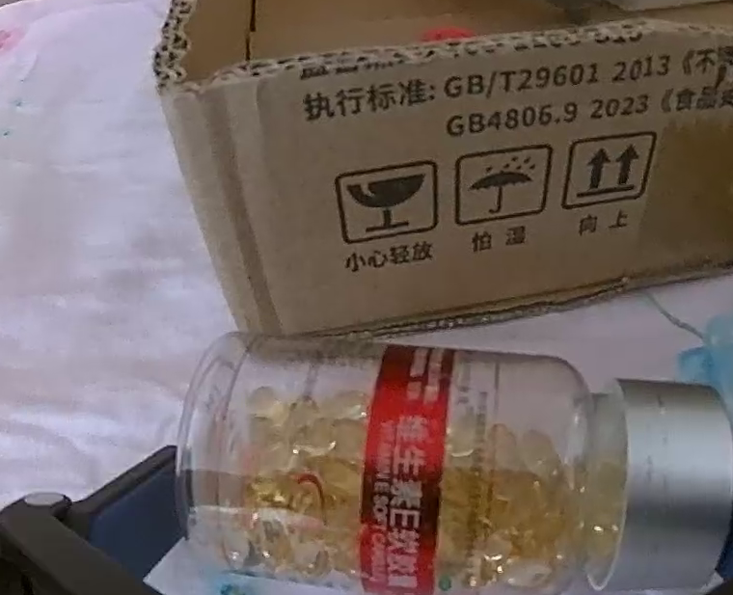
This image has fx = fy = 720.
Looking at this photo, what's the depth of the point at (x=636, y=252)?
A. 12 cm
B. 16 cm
B. 16 cm
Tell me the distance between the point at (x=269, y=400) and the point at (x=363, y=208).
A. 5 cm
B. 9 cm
A. 5 cm
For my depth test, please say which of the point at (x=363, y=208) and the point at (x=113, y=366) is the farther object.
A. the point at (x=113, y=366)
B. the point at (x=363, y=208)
A. the point at (x=113, y=366)
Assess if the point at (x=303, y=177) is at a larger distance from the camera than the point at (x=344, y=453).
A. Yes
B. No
A. Yes
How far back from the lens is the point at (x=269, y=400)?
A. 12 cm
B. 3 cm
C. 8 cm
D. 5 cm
A. 12 cm
